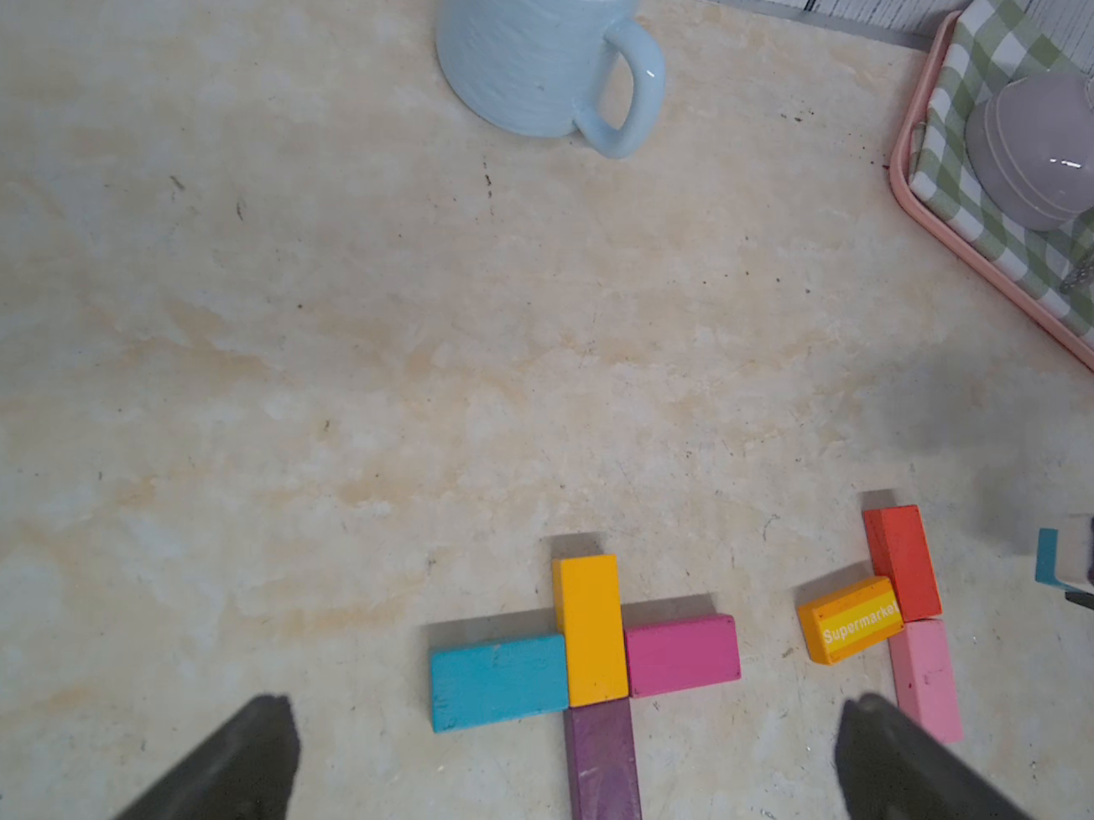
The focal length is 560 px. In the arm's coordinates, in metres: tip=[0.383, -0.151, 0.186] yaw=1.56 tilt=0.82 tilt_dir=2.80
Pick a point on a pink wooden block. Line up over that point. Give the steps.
Pink wooden block: at (679, 654)
Where the gripper would land: (421, 621)
Error right in the picture ≈ 0.120 m
Error up in the picture ≈ -0.017 m
Picture right, in the arm's axes = (cos(yaw), sin(yaw)) = (cos(1.56), sin(1.56)) = (0.011, 1.000)
Picture up, in the arm's axes = (-sin(yaw), cos(yaw)) = (-1.000, 0.011)
Move = error right * picture right + error up * picture up = 0.120 * (0.011, 1.000) + (-0.017) * (-1.000, 0.011) = (0.018, 0.120) m
New position = tip + move = (0.383, -0.151) + (0.018, 0.120) = (0.401, -0.031) m
Length of the move = sqrt(0.018^2 + 0.120^2) = 0.121 m
Lined up before the move (within 0.02 m)? 0.121 >= 0.02, so no
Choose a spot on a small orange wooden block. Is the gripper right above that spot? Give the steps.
Small orange wooden block: at (852, 620)
Where the gripper would land: (421, 621)
Error right in the picture ≈ 0.226 m
Error up in the picture ≈ -0.006 m
Picture right, in the arm's axes = (cos(yaw), sin(yaw)) = (cos(1.56), sin(1.56)) = (0.011, 1.000)
Picture up, in the arm's axes = (-sin(yaw), cos(yaw)) = (-1.000, 0.011)
Move = error right * picture right + error up * picture up = 0.226 * (0.011, 1.000) + (-0.006) * (-1.000, 0.011) = (0.008, 0.226) m
New position = tip + move = (0.383, -0.151) + (0.008, 0.226) = (0.391, 0.075) m
Length of the move = sqrt(0.008^2 + 0.226^2) = 0.226 m
Lined up (within 0.02 m)? 0.226 >= 0.02, so no
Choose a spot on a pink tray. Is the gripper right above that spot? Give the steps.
Pink tray: at (909, 200)
Where the gripper would land: (421, 621)
Error right in the picture ≈ 0.327 m
Error up in the picture ≈ 0.256 m
Picture right, in the arm's axes = (cos(yaw), sin(yaw)) = (cos(1.56), sin(1.56)) = (0.011, 1.000)
Picture up, in the arm's axes = (-sin(yaw), cos(yaw)) = (-1.000, 0.011)
Move = error right * picture right + error up * picture up = 0.327 * (0.011, 1.000) + 0.256 * (-1.000, 0.011) = (-0.252, 0.330) m
New position = tip + move = (0.383, -0.151) + (-0.252, 0.330) = (0.131, 0.179) m
Length of the move = sqrt((-0.252)^2 + 0.330^2) = 0.415 m
Lined up (within 0.02 m)? 0.415 >= 0.02, so no
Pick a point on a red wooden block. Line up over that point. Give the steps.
Red wooden block: at (897, 542)
Where the gripper would land: (421, 621)
Error right in the picture ≈ 0.266 m
Error up in the picture ≈ 0.033 m
Picture right, in the arm's axes = (cos(yaw), sin(yaw)) = (cos(1.56), sin(1.56)) = (0.011, 1.000)
Picture up, in the arm's axes = (-sin(yaw), cos(yaw)) = (-1.000, 0.011)
Move = error right * picture right + error up * picture up = 0.266 * (0.011, 1.000) + 0.033 * (-1.000, 0.011) = (-0.030, 0.266) m
New position = tip + move = (0.383, -0.151) + (-0.030, 0.266) = (0.353, 0.115) m
Length of the move = sqrt((-0.030)^2 + 0.266^2) = 0.268 m
Lined up before the move (within 0.02 m)? 0.268 >= 0.02, so no
